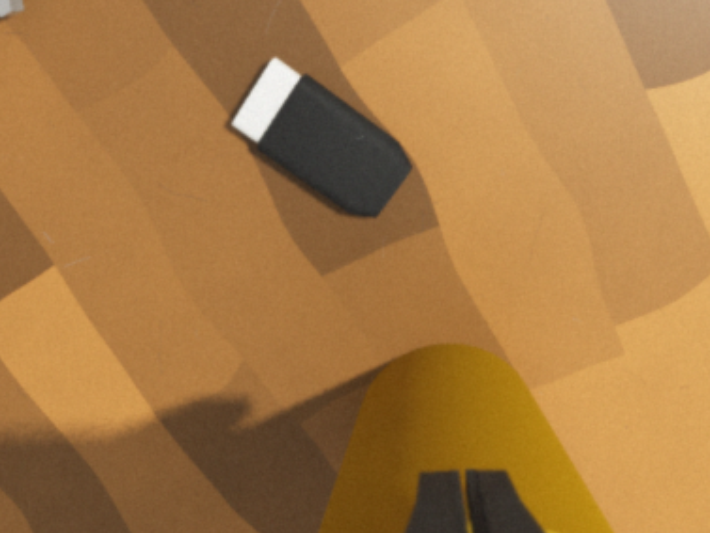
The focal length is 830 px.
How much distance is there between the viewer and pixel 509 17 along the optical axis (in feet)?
0.650

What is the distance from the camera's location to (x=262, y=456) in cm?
23.9

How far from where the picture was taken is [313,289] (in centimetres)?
22.2

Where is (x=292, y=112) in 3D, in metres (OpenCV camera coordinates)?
(-0.014, -0.036, 0.199)

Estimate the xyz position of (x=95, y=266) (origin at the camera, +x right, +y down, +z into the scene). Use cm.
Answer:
(-6.8, 0.0, 22.3)

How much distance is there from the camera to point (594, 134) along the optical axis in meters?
0.205

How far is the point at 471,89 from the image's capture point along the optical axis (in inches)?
8.01

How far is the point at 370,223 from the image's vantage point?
0.215 meters

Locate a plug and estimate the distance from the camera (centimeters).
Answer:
(322,140), 20.1 centimeters

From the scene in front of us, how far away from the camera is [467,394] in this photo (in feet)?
0.614

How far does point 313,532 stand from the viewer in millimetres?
247
